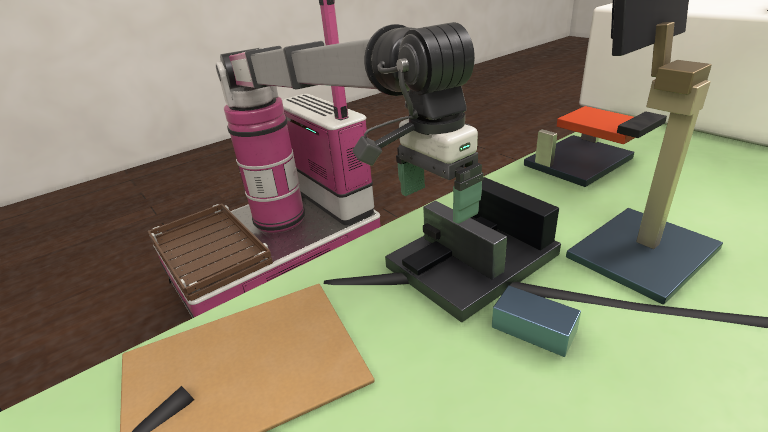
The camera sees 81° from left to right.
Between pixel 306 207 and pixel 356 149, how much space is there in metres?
1.596

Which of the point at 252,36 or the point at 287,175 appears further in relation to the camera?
the point at 252,36

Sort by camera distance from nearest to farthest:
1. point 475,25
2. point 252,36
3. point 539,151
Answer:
point 539,151
point 252,36
point 475,25

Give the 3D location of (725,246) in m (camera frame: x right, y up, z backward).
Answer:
(0.575, -0.051, -0.756)

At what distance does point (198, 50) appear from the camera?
10.769 feet

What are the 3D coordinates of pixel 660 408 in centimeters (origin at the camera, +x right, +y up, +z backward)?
(31.8, -22.1, -51.7)

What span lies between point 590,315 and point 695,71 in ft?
1.165

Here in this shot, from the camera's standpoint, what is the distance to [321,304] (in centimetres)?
69.9

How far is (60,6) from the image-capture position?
2.720 metres

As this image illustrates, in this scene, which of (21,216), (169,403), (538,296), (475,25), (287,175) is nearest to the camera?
(169,403)

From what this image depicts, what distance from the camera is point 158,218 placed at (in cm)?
262.3

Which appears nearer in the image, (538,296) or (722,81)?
(538,296)

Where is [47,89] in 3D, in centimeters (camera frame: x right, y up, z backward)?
(-211.9, 79.7, -283.1)

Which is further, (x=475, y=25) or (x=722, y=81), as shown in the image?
(x=475, y=25)

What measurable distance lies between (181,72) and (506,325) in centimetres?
333.5

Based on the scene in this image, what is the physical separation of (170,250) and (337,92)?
946 mm

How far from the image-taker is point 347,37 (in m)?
3.988

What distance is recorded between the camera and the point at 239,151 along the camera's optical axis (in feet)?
5.668

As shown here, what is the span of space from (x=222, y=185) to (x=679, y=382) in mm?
2802

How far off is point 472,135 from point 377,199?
2.080 m

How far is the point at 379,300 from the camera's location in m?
0.708

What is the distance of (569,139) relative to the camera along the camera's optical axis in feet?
3.723

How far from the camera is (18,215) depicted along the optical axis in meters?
2.791
